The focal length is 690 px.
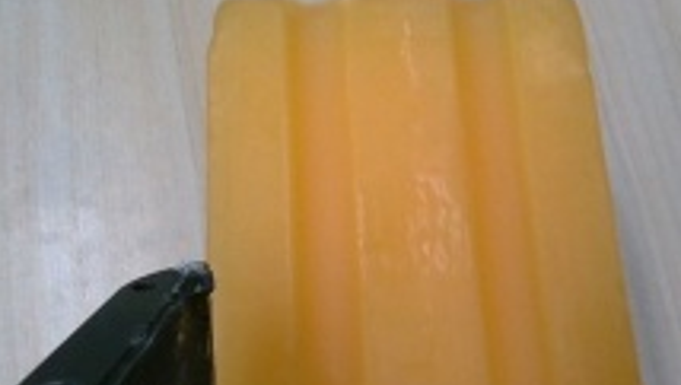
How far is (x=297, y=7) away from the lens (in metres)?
0.138

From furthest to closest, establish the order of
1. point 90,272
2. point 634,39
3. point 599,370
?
point 634,39 → point 90,272 → point 599,370

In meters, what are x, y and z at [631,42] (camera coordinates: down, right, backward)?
(-0.050, 0.097, -0.228)

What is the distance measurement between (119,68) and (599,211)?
0.169 metres

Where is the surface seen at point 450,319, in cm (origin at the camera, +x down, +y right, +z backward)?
(2.1, 1.8, -11.2)

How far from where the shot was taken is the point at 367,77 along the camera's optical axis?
5.12 inches

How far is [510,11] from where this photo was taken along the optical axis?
0.134m

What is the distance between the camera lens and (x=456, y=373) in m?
0.109

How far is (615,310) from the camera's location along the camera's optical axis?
0.364 ft

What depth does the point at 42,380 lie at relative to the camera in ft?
0.217

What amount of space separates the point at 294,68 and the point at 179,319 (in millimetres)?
65

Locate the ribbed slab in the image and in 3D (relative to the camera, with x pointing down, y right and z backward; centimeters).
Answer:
[424,287], at (1.6, 1.4, -11.4)

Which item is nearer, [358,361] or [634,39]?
[358,361]

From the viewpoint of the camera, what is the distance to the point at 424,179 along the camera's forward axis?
0.398 ft

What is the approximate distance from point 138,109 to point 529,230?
0.149 m

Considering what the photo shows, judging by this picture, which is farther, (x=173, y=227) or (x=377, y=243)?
(x=173, y=227)

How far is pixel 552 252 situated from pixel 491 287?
0.040ft

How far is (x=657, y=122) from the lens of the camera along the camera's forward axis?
218mm
